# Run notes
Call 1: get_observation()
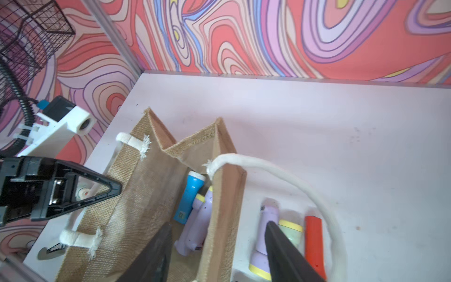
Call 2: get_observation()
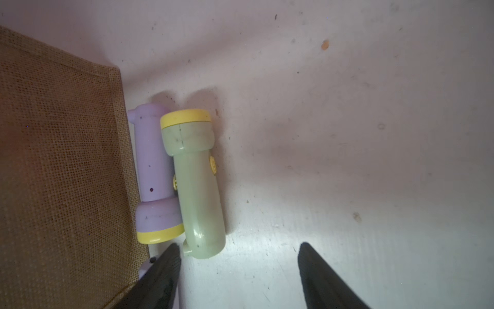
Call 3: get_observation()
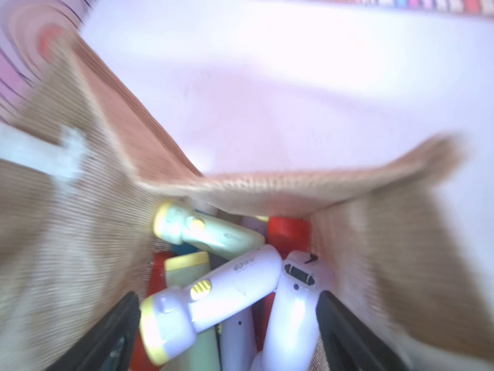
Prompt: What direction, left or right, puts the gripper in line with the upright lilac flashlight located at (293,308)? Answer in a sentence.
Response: To bring the tool in line with the upright lilac flashlight located at (293,308), nudge it right.

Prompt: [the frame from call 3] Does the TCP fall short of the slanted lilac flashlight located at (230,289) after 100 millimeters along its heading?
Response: No.

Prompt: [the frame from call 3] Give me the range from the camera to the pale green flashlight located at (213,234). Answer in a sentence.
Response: Seen from the camera, the pale green flashlight located at (213,234) lies at a depth of 219 millimeters.

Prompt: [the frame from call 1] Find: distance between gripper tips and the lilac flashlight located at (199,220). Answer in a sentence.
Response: Measured at the fingertips, my distance to the lilac flashlight located at (199,220) is 268 millimeters.

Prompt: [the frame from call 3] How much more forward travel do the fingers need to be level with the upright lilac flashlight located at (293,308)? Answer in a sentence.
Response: The fingertips would come level with the upright lilac flashlight located at (293,308) after a forward move of 35 millimeters.

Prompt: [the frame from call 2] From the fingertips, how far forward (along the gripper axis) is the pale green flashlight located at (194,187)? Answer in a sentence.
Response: Along the tool axis, the pale green flashlight located at (194,187) sits beyond the tool tip by 59 millimeters.

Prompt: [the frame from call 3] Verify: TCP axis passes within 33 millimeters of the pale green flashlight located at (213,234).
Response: No.

